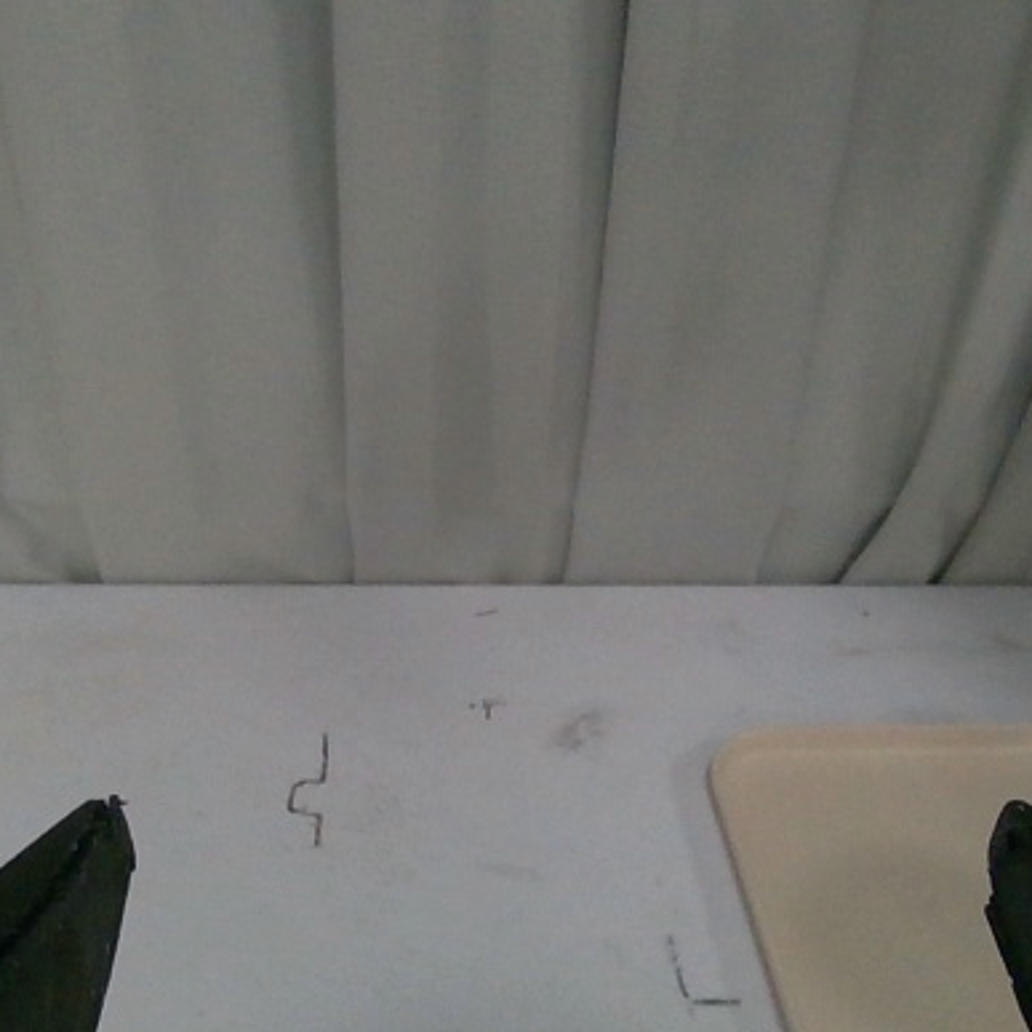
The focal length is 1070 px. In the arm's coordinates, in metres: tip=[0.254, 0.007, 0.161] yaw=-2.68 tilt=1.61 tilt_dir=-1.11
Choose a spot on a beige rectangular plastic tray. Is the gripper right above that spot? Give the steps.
Beige rectangular plastic tray: at (854, 830)
Where the gripper would land: below the picture
Offset right in the picture ≈ 0.173 m
Offset up in the picture ≈ 0.264 m
Picture right, in the arm's axes = (cos(yaw), sin(yaw)) = (cos(-2.68), sin(-2.68)) = (-0.895, -0.445)
Picture up, in the arm's axes = (-sin(yaw), cos(yaw)) = (0.445, -0.895)
Move = offset right × picture right + offset up × picture up = 0.173 × (-0.895, -0.445) + 0.264 × (0.445, -0.895) = (-0.037, -0.313) m
New position = tip + move = (0.254, 0.007) + (-0.037, -0.313) = (0.217, -0.306) m
Distance to move = √((-0.037)² + (-0.313)²) = 0.315 m
Lined up (within 0.02 m)? 0.315 ≥ 0.02, so no
